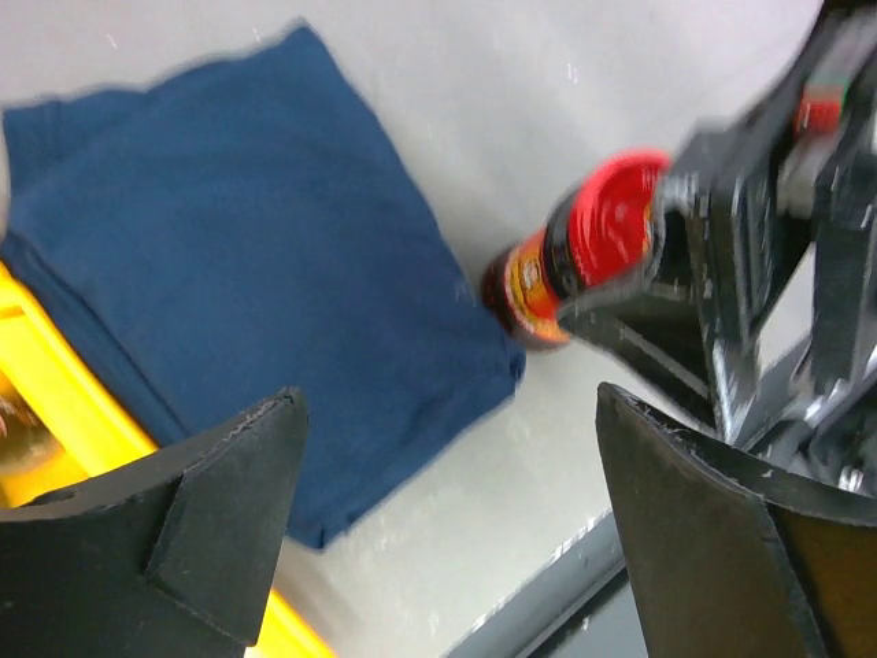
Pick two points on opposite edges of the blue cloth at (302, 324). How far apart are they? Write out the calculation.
Actual size: about 24.9 cm
Endpoints: (113, 91), (419, 468)
Size in the image = sqrt((419 - 113)^2 + (468 - 91)^2) = 486 px
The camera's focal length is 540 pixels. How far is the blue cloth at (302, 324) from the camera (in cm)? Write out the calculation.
Distance = focal length * actual size / size in the image = 540 * 24.9 / 486 = 27.7 cm
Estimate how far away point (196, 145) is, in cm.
27.0
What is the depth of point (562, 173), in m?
0.35
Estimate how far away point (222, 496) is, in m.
0.10
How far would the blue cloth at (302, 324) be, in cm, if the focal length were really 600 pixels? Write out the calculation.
Distance = focal length * actual size / size in the image = 600 * 24.9 / 486 = 30.7 cm
